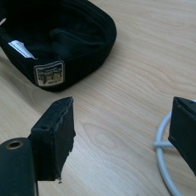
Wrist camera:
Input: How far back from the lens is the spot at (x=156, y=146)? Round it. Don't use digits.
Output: Sixteen centimetres.
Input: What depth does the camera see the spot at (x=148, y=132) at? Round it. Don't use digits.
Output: Eighteen centimetres.
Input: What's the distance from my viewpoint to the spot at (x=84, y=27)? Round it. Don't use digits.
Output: Thirty-three centimetres.
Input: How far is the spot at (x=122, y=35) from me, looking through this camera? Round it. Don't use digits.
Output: Thirty-three centimetres.
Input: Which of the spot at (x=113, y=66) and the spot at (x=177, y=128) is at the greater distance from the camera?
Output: The spot at (x=113, y=66).
